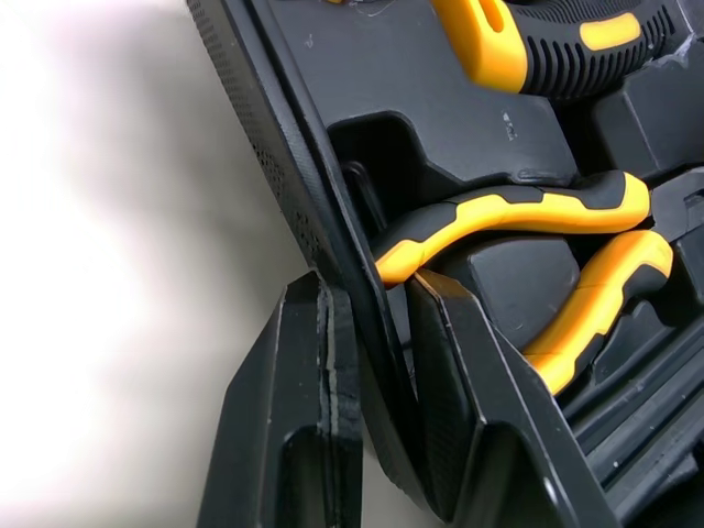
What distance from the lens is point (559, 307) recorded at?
111 mm

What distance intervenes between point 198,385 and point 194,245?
0.113 ft

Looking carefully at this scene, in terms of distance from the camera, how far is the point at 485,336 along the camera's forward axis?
0.068 meters

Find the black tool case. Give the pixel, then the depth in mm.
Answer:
(266, 110), 77 mm

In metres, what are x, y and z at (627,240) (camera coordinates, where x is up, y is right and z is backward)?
(0.007, 0.079, -0.121)

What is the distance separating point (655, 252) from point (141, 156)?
144 mm

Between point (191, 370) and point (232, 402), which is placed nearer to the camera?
point (232, 402)

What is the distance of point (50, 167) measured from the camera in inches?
4.24

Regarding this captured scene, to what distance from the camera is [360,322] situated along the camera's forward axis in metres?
0.079

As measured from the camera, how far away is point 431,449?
7.5 centimetres

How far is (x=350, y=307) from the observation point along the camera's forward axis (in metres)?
0.075

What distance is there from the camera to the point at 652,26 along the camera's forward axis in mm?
141

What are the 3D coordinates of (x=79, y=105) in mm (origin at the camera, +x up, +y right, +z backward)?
(43, -74, -116)

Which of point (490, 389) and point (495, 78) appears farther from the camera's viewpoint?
point (495, 78)

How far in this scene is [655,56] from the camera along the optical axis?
14.2 cm

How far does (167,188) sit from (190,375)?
0.162ft

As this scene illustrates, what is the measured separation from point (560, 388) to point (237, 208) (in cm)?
9.1
